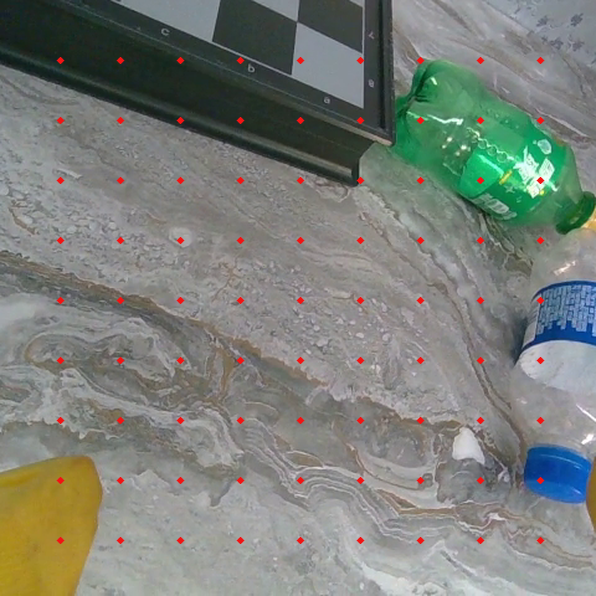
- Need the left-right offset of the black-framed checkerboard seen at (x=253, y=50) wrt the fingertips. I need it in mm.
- 42 mm left
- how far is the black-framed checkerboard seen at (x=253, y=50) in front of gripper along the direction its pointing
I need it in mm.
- 190 mm
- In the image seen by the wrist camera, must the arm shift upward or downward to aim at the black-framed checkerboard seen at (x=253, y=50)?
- Up
